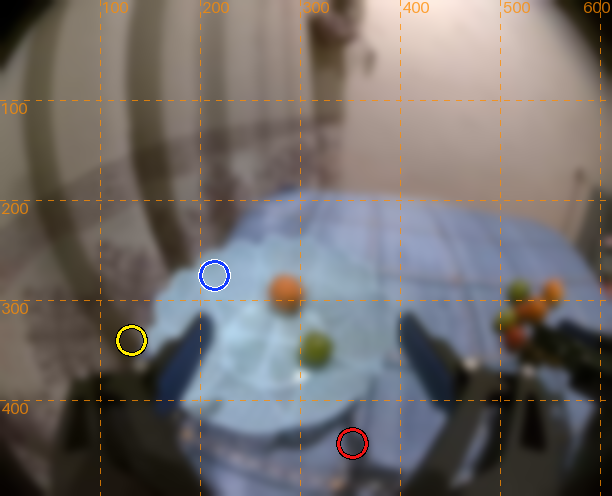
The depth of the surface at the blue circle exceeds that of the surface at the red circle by one hundred nineteen millimetres.
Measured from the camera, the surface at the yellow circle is two hundred forty-one millimetres away.
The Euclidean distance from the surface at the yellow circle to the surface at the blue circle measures one hundred sixty-four millimetres.
